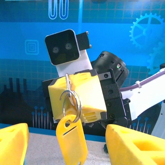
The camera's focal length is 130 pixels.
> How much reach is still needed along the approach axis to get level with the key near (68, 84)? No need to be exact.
about 0.03 meters
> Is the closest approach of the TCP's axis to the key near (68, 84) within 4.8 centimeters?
yep
